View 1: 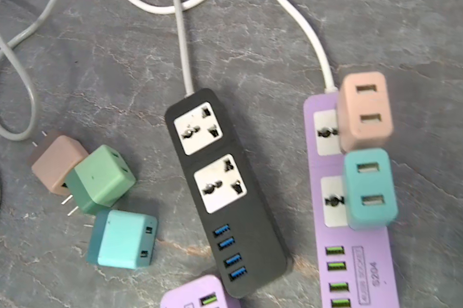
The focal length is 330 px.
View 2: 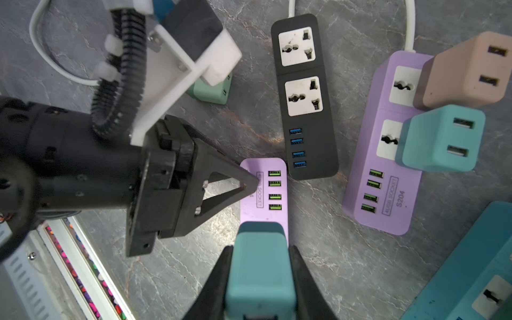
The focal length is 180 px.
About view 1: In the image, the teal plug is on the left.
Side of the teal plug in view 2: right.
